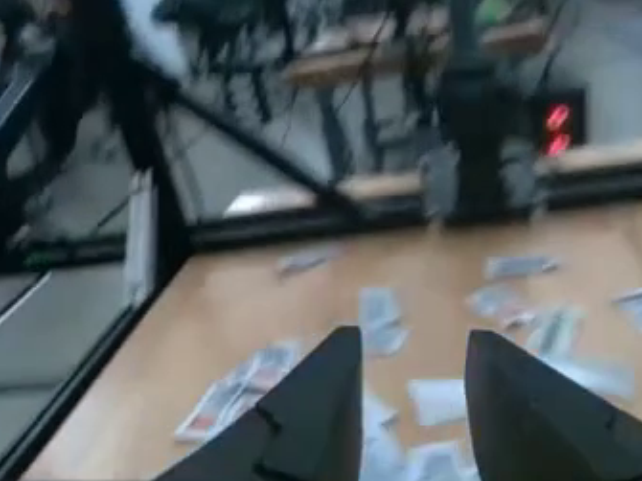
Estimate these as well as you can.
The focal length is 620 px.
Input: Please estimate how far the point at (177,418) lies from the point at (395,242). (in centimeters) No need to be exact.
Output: approx 35cm
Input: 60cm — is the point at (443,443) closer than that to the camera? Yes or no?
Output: Yes
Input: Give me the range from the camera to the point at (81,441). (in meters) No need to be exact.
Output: Approximately 0.50m.
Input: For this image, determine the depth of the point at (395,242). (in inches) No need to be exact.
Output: 29in.
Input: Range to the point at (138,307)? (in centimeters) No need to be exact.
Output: Somewhere near 69cm.
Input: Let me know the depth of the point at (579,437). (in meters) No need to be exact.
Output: It's 0.06m away.
